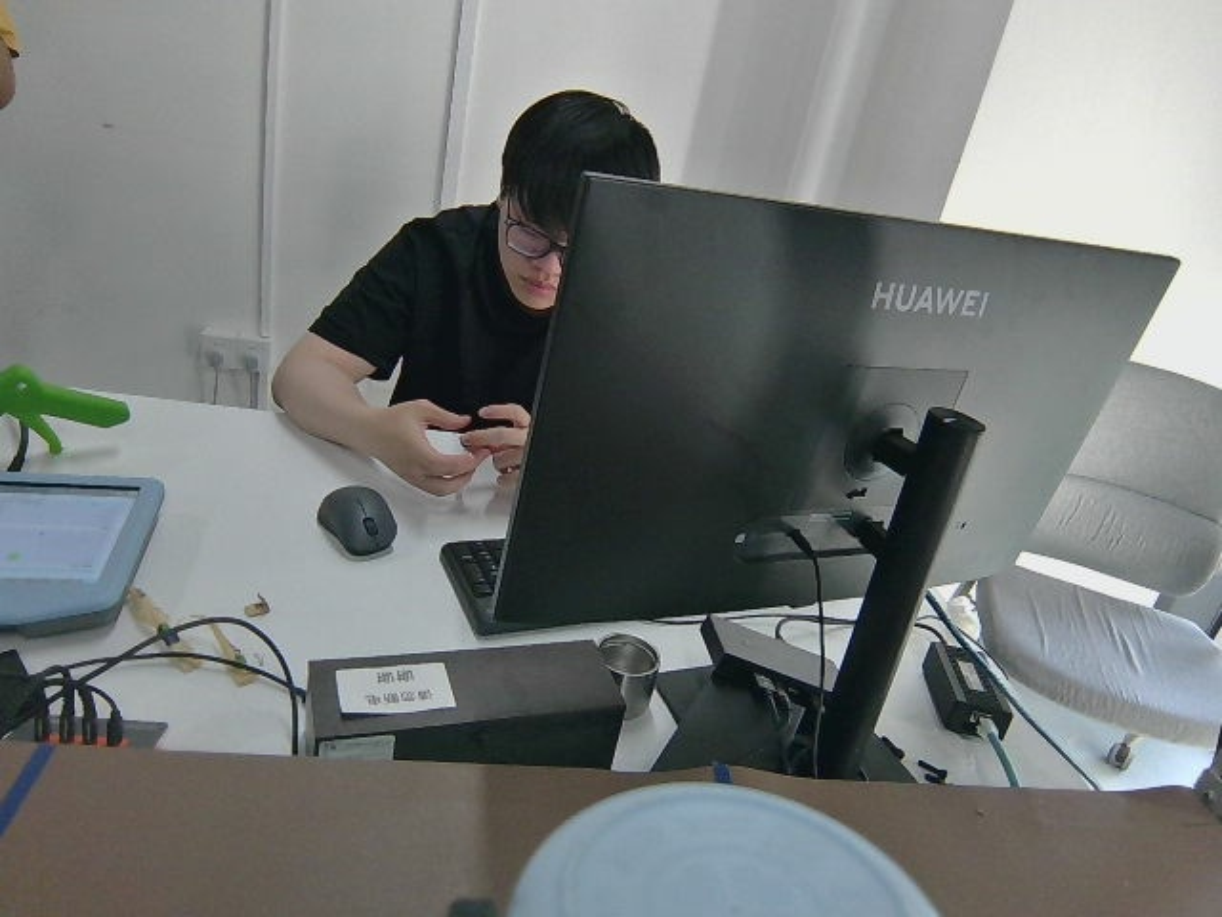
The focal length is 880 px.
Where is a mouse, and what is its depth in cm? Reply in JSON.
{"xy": [354, 511], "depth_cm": 91.3}
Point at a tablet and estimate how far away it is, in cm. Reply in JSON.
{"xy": [73, 533], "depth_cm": 79.3}
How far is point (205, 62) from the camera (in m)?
2.021
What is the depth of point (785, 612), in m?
0.942
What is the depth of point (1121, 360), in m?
0.738
